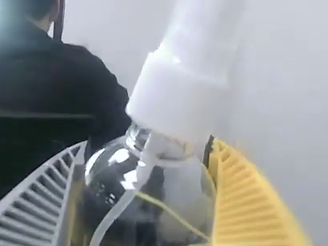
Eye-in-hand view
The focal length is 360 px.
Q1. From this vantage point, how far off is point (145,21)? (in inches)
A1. About 63.5 in.

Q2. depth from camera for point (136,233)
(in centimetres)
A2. About 10.4 cm.

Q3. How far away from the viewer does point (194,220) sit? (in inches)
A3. About 4.2 in.

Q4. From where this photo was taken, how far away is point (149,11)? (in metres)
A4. About 1.606 m.

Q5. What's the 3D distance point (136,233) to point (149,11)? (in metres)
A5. About 1.593 m.

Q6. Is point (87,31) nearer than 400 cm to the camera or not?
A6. Yes.

